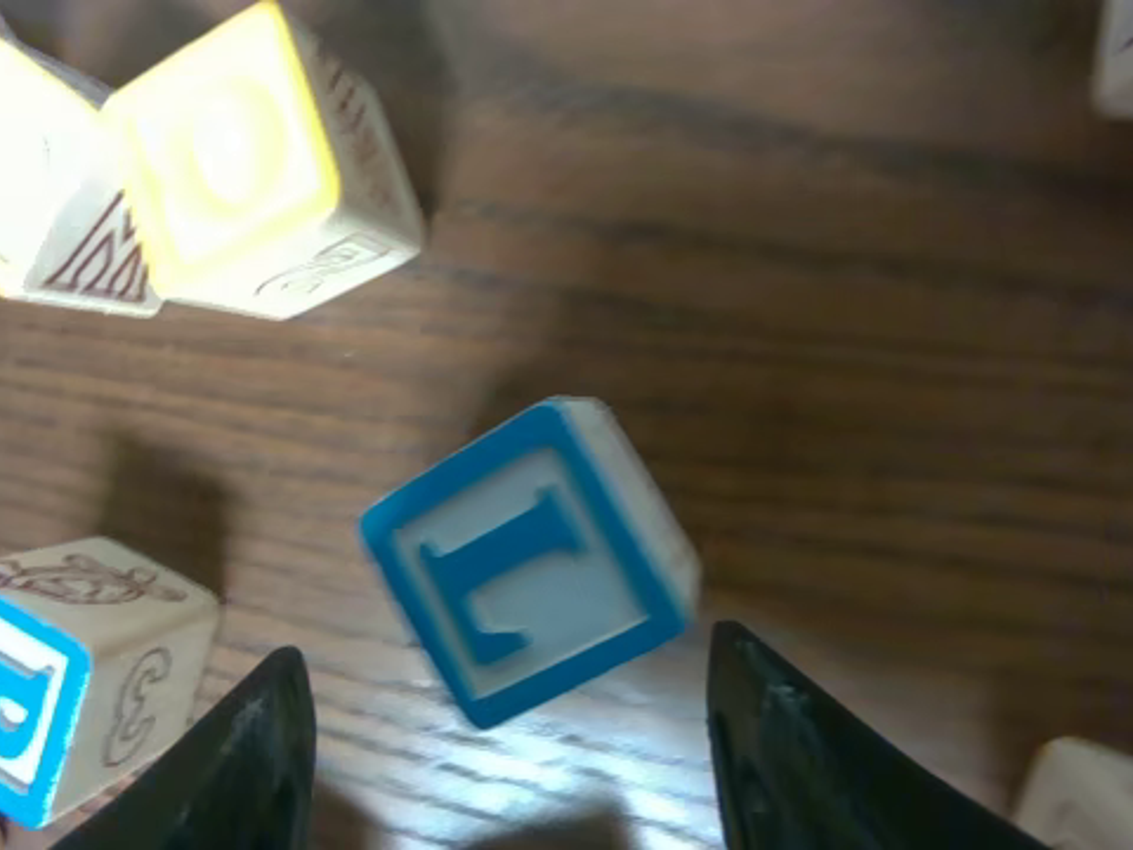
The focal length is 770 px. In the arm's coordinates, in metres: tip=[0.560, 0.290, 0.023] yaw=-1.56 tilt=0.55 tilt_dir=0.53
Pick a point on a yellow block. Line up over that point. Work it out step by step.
Yellow block: pixel (277, 216)
Where the gripper would land: (486, 702)
Offset right in the image ≈ -0.025 m
Offset up in the image ≈ 0.060 m
Image right, in the arm's axes = (cos(yaw), sin(yaw)) = (cos(-1.56), sin(-1.56)) = (0.011, -1.000)
Image up, in the arm's axes = (-sin(yaw), cos(yaw)) = (1.000, 0.011)
Move = offset right · image right + offset up · image up = -0.025 · (0.011, -1.000) + 0.060 · (1.000, 0.011) = (0.060, 0.026) m
Goal = tip + move = (0.560, 0.290) + (0.060, 0.026) = (0.620, 0.316) m
Distance to move = √(0.060² + 0.026²) = 0.065 m
Lined up before moving (within 0.02 m)? 0.065 ≥ 0.02, so no
